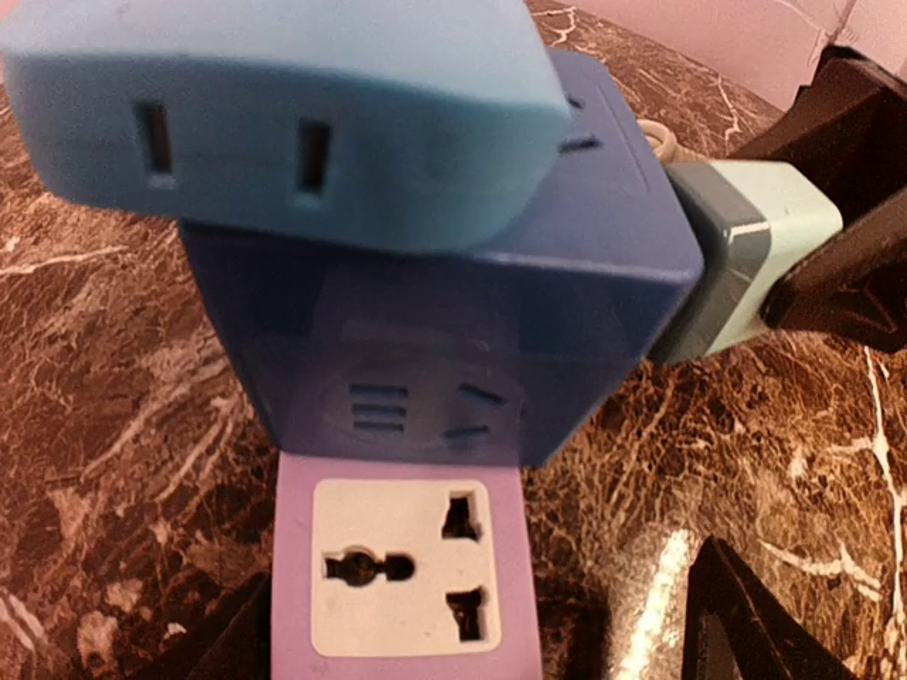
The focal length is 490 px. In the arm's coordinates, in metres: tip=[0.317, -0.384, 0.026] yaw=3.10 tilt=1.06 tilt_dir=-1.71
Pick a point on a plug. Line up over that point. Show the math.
Plug: at (404, 565)
Where the gripper would land: (453, 599)
Gap right in the picture ≈ -0.011 m
Gap up in the picture ≈ 0.005 m
Picture right, in the arm's axes = (cos(yaw), sin(yaw)) = (cos(3.10), sin(3.10)) = (-0.999, 0.042)
Picture up, in the arm's axes = (-sin(yaw), cos(yaw)) = (-0.042, -0.999)
Move = gap right · picture right + gap up · picture up = -0.011 · (-0.999, 0.042) + 0.005 · (-0.042, -0.999) = (0.011, -0.005) m
New position = tip + move = (0.317, -0.384) + (0.011, -0.005) = (0.328, -0.389) m
Length of the move = √(0.011² + (-0.005)²) = 0.012 m
Already lined up (within 0.02 m)? 0.012 < 0.02, so yes
